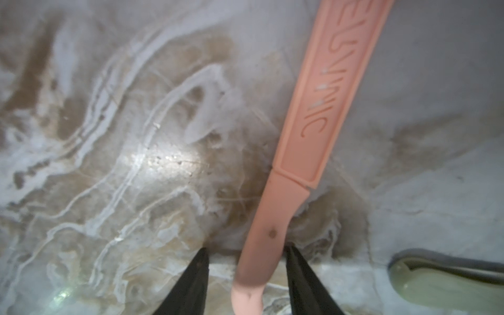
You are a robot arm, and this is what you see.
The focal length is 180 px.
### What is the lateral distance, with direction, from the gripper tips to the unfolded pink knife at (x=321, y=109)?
My estimate is 0.025 meters to the right.

